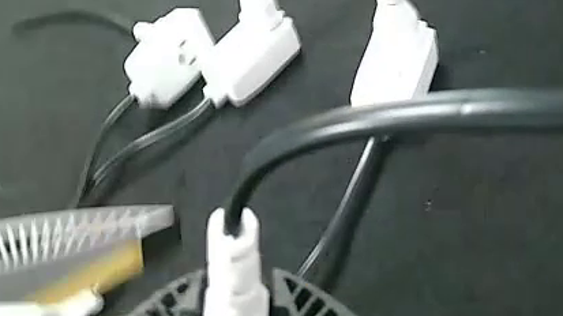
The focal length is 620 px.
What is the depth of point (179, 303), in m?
0.12
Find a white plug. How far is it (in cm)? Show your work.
Pixel: (400, 60)
Endpoints: (371, 36), (437, 48)
Size in the image = √((437 - 371)² + (48 - 36)²) = 67 px
Actual size ≈ 3.1 cm
Depth = focal length × actual size / size in the image = 620 × 3.1 / 67 = 28.7 cm
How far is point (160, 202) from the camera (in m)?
0.31
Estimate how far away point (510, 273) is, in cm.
23.1
